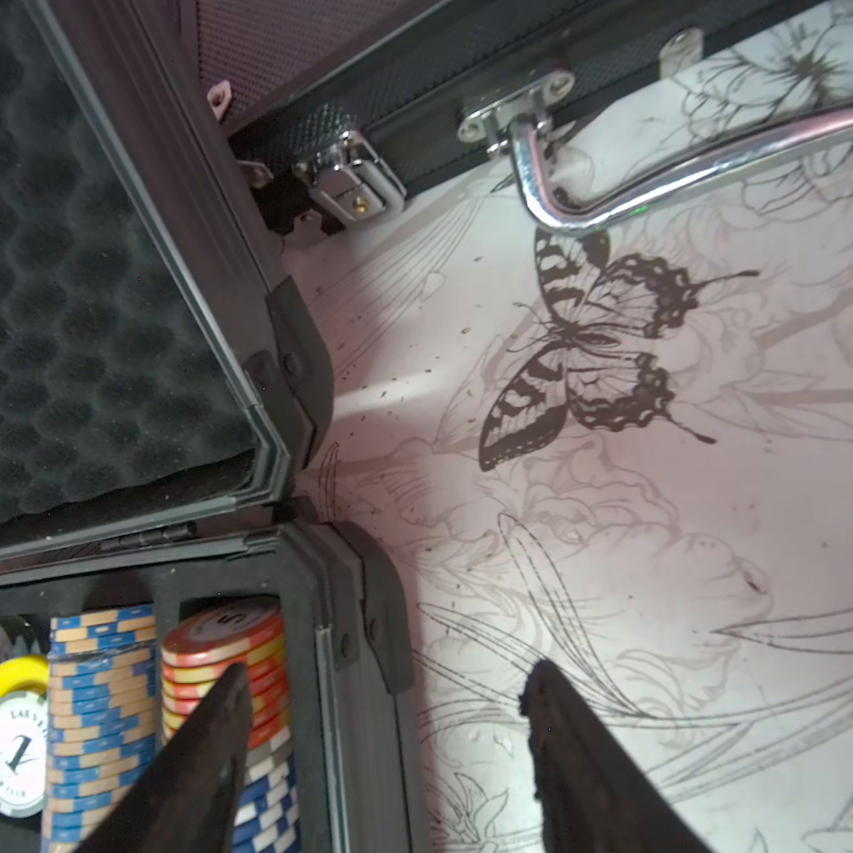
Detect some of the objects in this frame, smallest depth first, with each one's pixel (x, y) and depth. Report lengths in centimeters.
- poker chip: [262, 674], 12.4 cm
- poker chip: [255, 656], 12.5 cm
- poker chip: [212, 636], 13.2 cm
- poker chip: [148, 744], 14.4 cm
- poker chip: [103, 679], 14.4 cm

